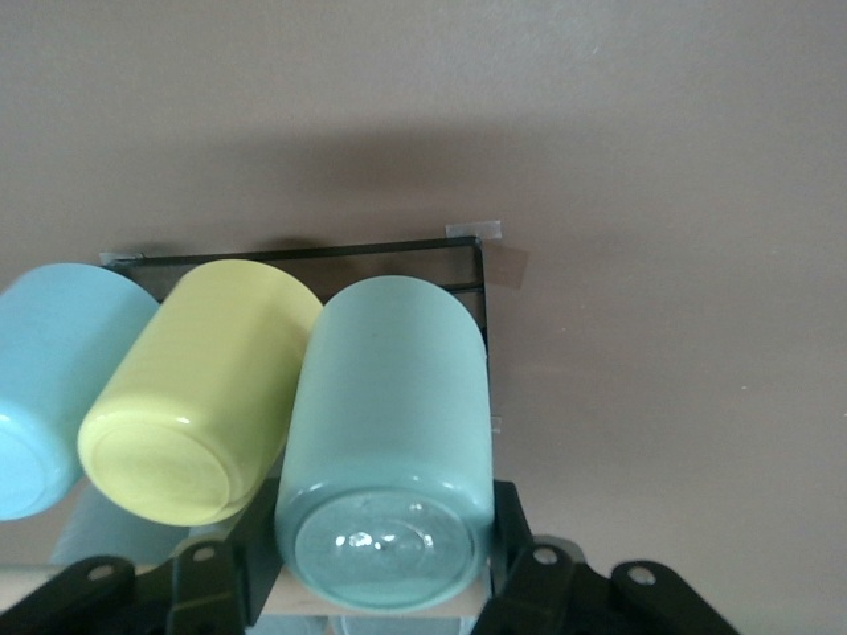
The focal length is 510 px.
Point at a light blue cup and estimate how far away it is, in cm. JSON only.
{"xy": [52, 384], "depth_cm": 17.2}
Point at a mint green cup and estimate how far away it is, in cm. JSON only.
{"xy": [384, 437], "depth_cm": 12.8}
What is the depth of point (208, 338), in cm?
17.3
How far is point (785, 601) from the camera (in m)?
0.392
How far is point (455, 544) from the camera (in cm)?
12.9
